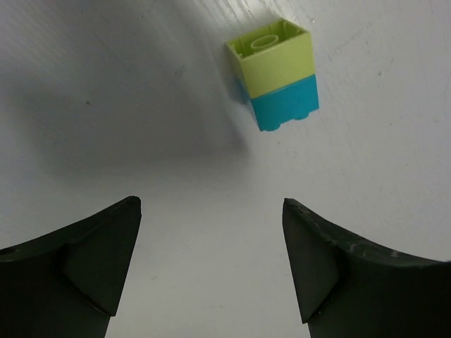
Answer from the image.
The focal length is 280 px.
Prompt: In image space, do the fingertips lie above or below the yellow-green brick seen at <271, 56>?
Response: below

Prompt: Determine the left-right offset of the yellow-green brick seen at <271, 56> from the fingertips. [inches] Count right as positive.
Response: 1.1

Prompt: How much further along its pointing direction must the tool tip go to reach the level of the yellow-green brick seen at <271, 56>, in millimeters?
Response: 33

